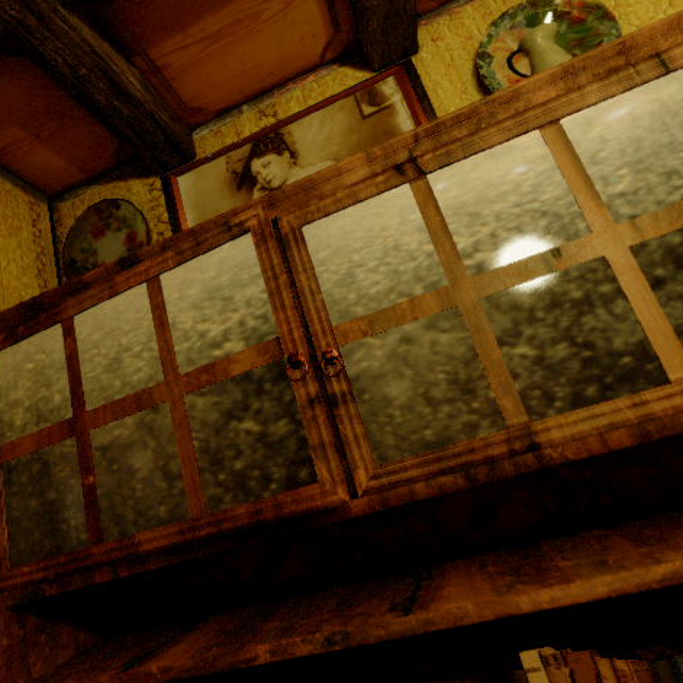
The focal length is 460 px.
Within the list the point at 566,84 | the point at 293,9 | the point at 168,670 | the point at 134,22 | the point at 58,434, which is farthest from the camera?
the point at 293,9

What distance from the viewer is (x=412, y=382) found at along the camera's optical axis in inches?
34.8

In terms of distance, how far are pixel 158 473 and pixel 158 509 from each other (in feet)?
0.23

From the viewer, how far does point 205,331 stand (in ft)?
3.07

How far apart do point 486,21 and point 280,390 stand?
1.40m

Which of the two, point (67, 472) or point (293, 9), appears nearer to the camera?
point (67, 472)

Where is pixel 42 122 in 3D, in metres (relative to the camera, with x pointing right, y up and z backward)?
(-0.99, 0.72, -1.43)

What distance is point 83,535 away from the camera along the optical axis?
933 millimetres

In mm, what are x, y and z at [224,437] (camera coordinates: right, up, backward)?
(-231, -187, -883)

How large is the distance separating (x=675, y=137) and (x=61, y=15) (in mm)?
1341

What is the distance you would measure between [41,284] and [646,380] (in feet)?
5.67

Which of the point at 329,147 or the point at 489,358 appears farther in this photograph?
the point at 329,147

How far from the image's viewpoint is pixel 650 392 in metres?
0.80

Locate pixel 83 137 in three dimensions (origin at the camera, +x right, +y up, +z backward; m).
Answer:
(-0.91, 0.72, -1.54)

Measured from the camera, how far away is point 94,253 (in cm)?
165

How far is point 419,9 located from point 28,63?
1.22 meters

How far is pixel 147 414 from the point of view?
941 millimetres

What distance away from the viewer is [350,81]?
158cm

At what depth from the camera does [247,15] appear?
4.42ft

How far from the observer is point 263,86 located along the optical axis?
1.61 m

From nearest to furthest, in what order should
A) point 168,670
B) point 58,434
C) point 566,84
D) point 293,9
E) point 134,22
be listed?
point 168,670, point 566,84, point 58,434, point 134,22, point 293,9

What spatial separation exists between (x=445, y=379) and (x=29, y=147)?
160cm

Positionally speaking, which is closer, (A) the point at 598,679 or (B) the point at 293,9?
(A) the point at 598,679
